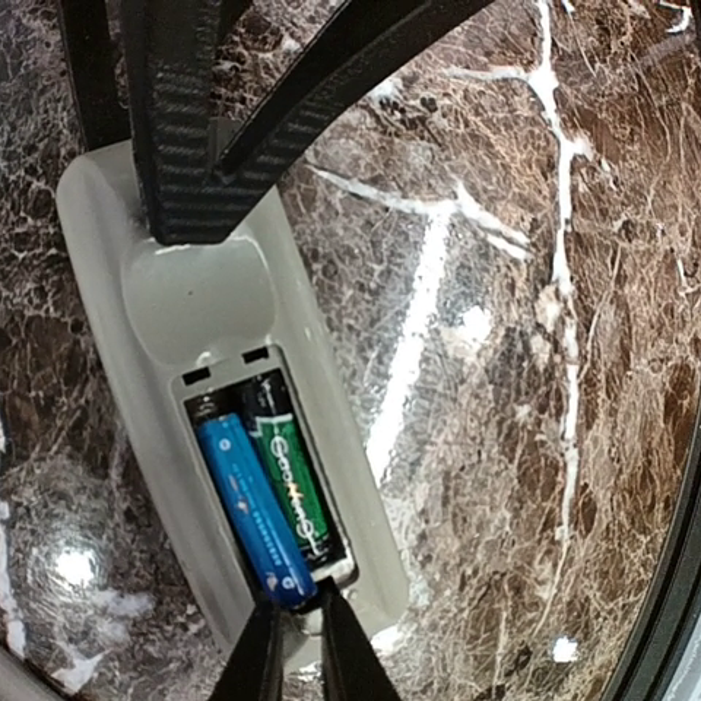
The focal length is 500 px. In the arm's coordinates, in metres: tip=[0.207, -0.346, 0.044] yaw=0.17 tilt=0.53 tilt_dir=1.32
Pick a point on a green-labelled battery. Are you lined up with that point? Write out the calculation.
Green-labelled battery: at (292, 475)
Where the gripper would land: (300, 613)
Error right in the image ≈ 0.000 m
Error up in the image ≈ 0.029 m
Image right, in the arm's axes = (cos(yaw), sin(yaw)) = (cos(0.17), sin(0.17)) = (0.986, 0.169)
Image up, in the arm's axes = (-sin(yaw), cos(yaw)) = (-0.169, 0.986)
Move = error right * image right + error up * image up = 0.000 * (0.986, 0.169) + 0.029 * (-0.169, 0.986) = (-0.005, 0.029) m
Target = tip + move = (0.207, -0.346) + (-0.005, 0.029) = (0.202, -0.317) m
Length of the move = sqrt((-0.005)^2 + 0.029^2) = 0.029 m
Lined up (within 0.02 m)? 0.029 >= 0.02, so no
